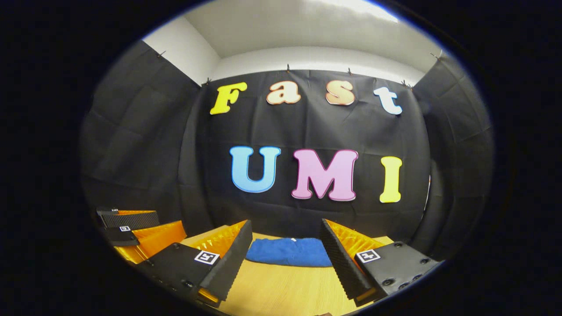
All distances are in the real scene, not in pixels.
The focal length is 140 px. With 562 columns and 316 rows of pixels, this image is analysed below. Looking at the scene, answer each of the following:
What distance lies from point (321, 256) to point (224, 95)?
56.98 inches

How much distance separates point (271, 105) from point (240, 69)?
0.802 meters

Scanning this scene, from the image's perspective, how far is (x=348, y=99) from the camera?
0.843m

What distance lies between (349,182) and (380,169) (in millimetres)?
220

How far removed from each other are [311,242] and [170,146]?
1216mm

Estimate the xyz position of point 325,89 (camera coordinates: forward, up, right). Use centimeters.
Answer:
(90.2, 61.8, 32.7)

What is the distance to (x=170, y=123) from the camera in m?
0.791

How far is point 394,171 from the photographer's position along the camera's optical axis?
0.660 meters

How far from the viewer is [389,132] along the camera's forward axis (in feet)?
2.351

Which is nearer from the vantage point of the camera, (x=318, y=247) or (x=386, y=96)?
(x=318, y=247)

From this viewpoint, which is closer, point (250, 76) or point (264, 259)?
point (264, 259)

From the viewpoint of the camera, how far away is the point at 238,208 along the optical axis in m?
0.857

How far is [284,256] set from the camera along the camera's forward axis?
1.725 feet

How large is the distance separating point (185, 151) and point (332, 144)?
3.410 feet

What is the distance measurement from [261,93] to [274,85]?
5.32 inches

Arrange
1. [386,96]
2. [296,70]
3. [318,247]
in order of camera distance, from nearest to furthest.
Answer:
[318,247]
[386,96]
[296,70]

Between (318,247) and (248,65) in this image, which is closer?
(318,247)

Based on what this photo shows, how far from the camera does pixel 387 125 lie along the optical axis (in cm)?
72.8

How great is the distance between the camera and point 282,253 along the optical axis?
56.3cm

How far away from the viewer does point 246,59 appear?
119.4cm

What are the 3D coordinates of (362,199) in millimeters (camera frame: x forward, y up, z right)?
(683, -246, 456)

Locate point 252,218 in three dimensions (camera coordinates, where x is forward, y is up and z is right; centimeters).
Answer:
(82.8, -42.1, -19.3)

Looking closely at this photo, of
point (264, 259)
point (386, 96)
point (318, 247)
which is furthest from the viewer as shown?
point (386, 96)
